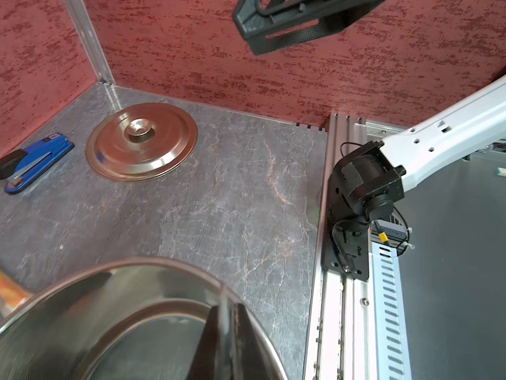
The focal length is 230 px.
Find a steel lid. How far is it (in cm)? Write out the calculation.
Pixel: (144, 139)
Endpoints: (86, 156), (196, 128)
Apparent size = sqrt((196 - 86)^2 + (156 - 128)^2) = 114 px
Real size ≈ 26.3 cm
Distance = focal length * real size / apparent size = 230 * 26.3 / 114 = 53.1 cm
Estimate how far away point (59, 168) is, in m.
0.51
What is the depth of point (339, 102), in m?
0.59
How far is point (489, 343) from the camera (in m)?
0.31
